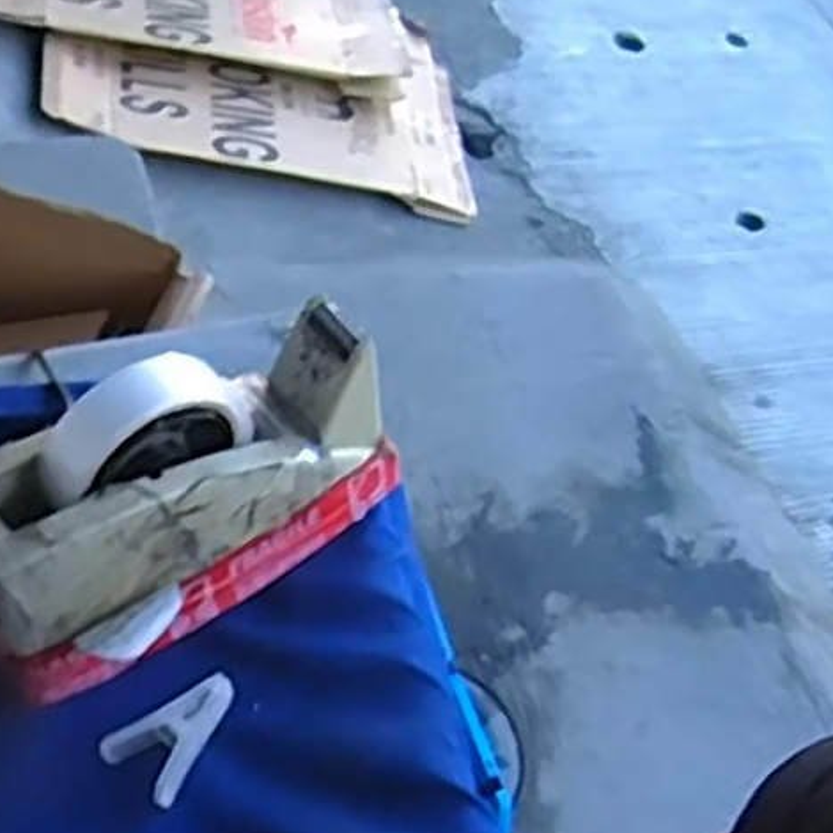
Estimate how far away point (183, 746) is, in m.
0.55
